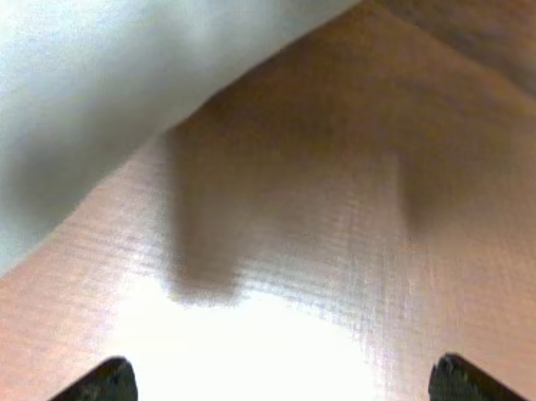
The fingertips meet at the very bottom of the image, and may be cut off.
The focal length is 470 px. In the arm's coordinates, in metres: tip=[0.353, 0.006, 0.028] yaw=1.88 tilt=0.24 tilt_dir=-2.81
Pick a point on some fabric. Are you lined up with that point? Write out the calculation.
Fabric: pixel (10, 65)
Where the gripper would land: (281, 304)
Offset right in the picture ≈ -0.068 m
Offset up in the picture ≈ 0.065 m
Picture right, in the arm's axes = (cos(yaw), sin(yaw)) = (cos(1.88), sin(1.88)) = (-0.304, 0.953)
Picture up, in the arm's axes = (-sin(yaw), cos(yaw)) = (-0.953, -0.304)
Move = offset right * picture right + offset up * picture up = -0.068 * (-0.304, 0.953) + 0.065 * (-0.953, -0.304) = (-0.041, -0.085) m
Target = tip + move = (0.353, 0.006) + (-0.041, -0.085) = (0.312, -0.079) m
Length of the move = sqrt((-0.041)^2 + (-0.085)^2) = 0.094 m
Lined up (within 0.02 m)? 0.094 >= 0.02, so no
